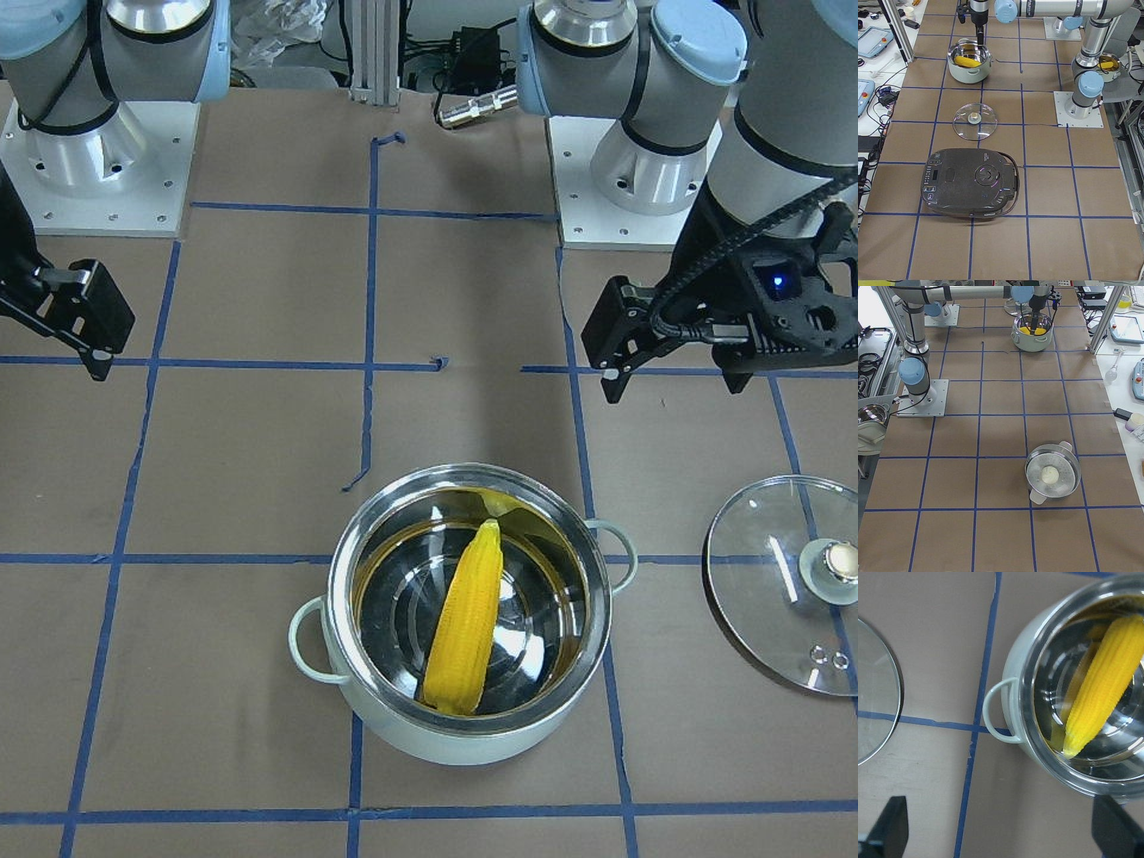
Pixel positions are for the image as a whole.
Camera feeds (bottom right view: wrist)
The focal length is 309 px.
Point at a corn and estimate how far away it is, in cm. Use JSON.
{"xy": [1104, 684], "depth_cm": 36.5}
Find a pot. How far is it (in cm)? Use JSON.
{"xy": [1024, 671], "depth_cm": 30.7}
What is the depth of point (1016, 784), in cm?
47.1
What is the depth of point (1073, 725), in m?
0.391
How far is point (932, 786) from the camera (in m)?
0.467
